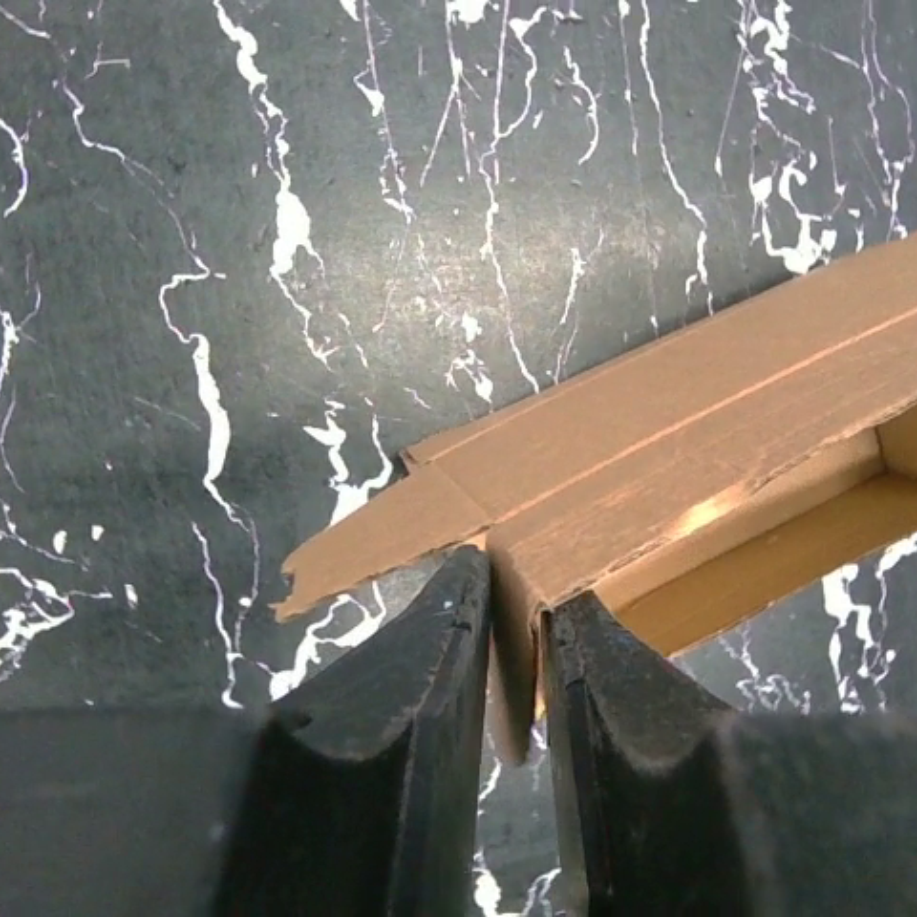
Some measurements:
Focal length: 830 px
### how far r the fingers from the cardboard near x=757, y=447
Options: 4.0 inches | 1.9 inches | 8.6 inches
1.9 inches

